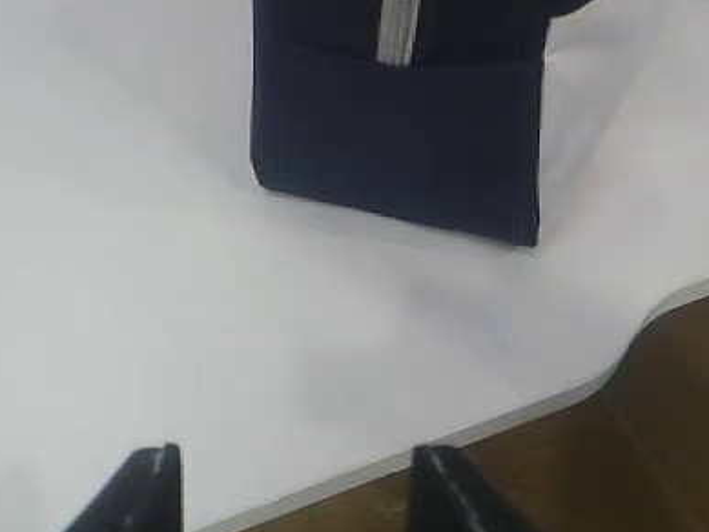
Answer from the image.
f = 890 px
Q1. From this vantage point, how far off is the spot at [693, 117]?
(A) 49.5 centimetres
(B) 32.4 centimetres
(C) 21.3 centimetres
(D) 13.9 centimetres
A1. A

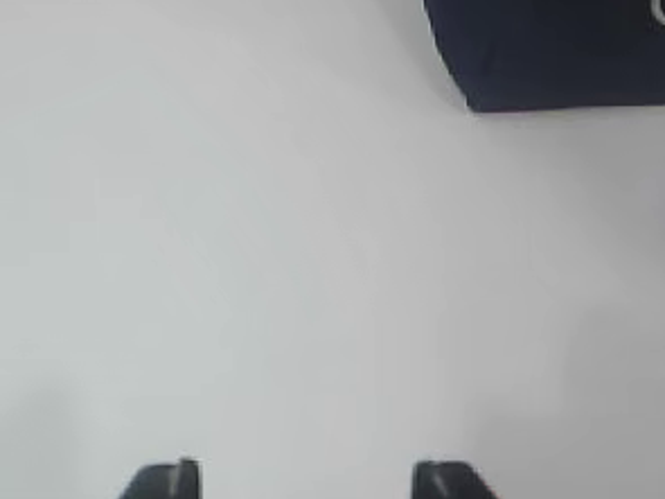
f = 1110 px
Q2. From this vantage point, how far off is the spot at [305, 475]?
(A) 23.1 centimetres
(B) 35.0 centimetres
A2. B

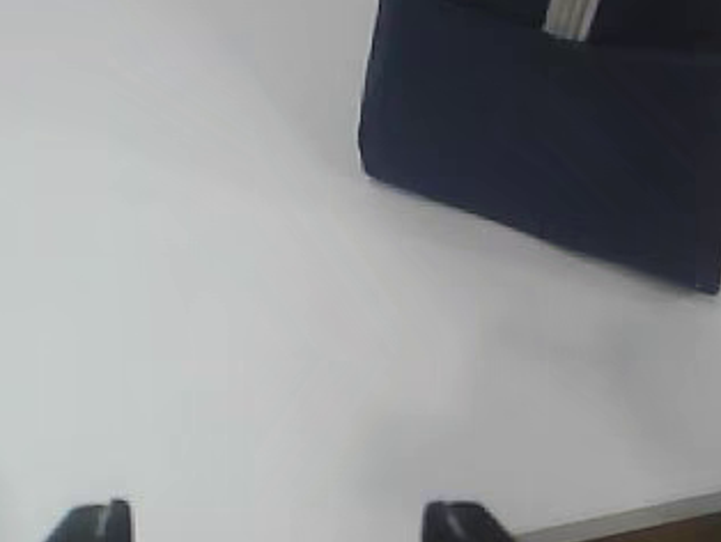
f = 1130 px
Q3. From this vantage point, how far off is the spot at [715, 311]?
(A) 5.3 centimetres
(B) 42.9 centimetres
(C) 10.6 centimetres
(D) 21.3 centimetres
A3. B

